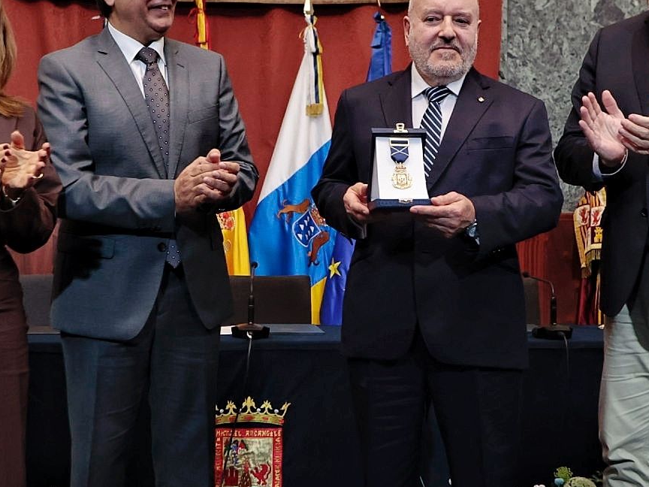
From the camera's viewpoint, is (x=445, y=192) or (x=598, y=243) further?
(x=598, y=243)

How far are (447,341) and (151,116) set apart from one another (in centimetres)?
100

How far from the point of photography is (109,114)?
2.71 meters

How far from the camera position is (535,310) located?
4595 mm

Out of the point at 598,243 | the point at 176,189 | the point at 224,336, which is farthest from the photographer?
the point at 598,243

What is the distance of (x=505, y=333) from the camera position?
2570mm

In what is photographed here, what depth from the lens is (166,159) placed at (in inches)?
109

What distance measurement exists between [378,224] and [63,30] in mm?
3968

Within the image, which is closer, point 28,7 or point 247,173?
point 247,173

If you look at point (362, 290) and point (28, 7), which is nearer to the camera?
point (362, 290)

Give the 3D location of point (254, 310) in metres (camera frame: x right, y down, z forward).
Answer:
(-0.29, 0.27, 4.16)

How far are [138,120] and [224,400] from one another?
1040 millimetres

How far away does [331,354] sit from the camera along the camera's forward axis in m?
3.37

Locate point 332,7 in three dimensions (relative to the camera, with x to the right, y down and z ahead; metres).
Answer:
(0.05, -1.44, 6.25)

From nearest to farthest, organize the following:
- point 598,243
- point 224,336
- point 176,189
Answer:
1. point 176,189
2. point 224,336
3. point 598,243

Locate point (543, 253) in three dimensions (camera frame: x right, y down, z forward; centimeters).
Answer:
(137, 6, 634)

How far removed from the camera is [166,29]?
9.22ft

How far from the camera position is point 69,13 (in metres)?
6.08

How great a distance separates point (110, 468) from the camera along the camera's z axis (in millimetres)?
2695

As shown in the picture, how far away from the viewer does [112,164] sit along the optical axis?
8.97 ft

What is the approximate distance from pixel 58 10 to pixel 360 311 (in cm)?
414

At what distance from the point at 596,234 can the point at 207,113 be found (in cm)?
361

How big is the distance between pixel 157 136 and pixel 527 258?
3.98m
